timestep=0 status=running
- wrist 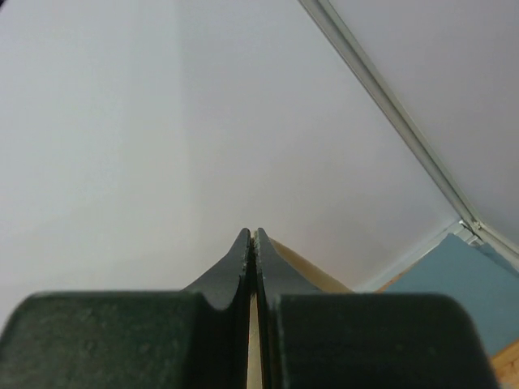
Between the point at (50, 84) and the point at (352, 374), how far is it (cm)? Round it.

62 centimetres

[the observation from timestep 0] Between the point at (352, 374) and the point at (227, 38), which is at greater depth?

the point at (227, 38)

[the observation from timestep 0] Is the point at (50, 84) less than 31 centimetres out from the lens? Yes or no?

no

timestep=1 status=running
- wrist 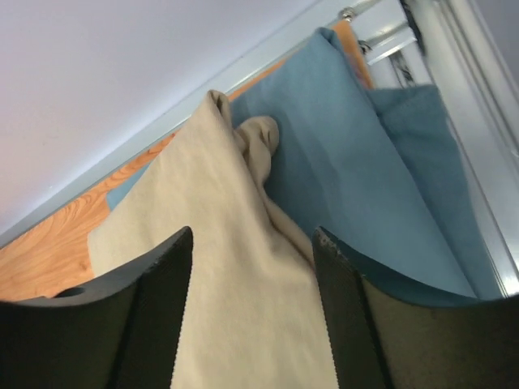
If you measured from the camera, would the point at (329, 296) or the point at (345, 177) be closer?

the point at (329, 296)

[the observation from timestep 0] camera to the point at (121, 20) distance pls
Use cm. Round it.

48 centimetres

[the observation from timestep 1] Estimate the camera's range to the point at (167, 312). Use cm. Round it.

11 centimetres

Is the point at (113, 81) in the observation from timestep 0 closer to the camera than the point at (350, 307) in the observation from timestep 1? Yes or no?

no

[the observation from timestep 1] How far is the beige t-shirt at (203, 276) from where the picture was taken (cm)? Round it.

21 centimetres

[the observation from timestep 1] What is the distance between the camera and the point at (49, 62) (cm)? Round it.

22 centimetres

